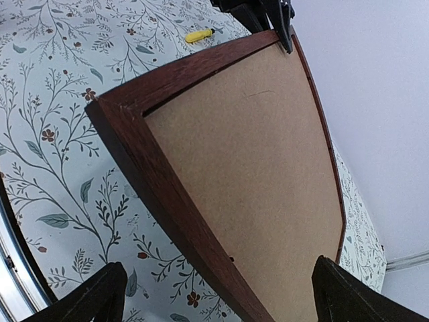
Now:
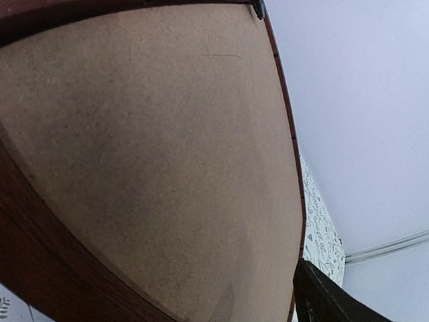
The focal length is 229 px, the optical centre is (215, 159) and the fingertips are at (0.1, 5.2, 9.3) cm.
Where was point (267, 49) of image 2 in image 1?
[299, 74]
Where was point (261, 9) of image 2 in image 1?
[289, 45]
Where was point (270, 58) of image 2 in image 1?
[303, 81]
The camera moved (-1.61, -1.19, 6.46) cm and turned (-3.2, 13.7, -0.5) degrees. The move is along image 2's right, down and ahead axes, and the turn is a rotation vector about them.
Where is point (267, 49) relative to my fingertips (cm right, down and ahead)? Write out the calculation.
In image 1: (299, 74)
Lens distortion: too large to triangulate
Depth by eye ≈ 26.7 cm
Right of the camera ≈ 6.7 cm
Down from the camera ≈ -14.3 cm
Offset = (right, down, depth) − fingertips = (6.7, -14.3, 26.7) − (0.1, 5.2, 9.3) = (6.6, -19.5, 17.4) cm
Between the fingers? no
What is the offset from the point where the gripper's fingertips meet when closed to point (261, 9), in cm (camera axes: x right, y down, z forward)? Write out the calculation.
In image 1: (289, 45)
Lens distortion: too large to triangulate
Depth by eye ≈ 18.3 cm
Right of the camera ≈ 4.4 cm
Down from the camera ≈ -14.3 cm
Offset = (right, down, depth) − fingertips = (4.4, -14.3, 18.3) − (0.1, 5.2, 9.3) = (4.3, -19.5, 9.0) cm
Between the fingers? no
